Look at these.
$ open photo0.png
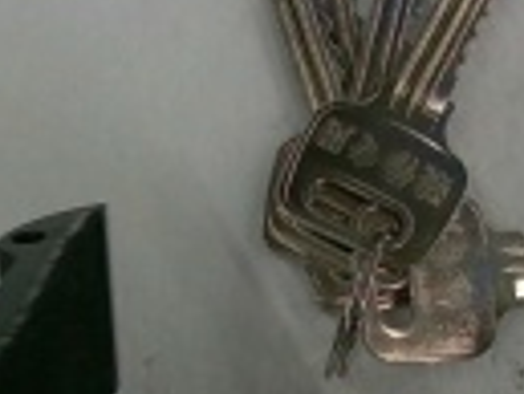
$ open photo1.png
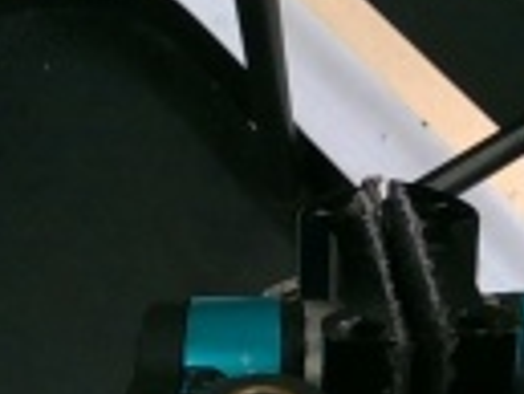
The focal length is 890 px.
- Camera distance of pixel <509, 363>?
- 3.2 inches
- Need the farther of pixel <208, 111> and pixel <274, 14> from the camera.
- pixel <208, 111>
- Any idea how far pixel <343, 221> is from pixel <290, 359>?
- 1.1 inches
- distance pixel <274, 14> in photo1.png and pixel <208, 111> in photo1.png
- 4.6 inches
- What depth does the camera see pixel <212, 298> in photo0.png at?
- 5.2 inches
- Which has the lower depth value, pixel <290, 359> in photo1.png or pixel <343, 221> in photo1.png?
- pixel <290, 359> in photo1.png
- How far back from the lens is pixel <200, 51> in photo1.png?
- 13.8 inches
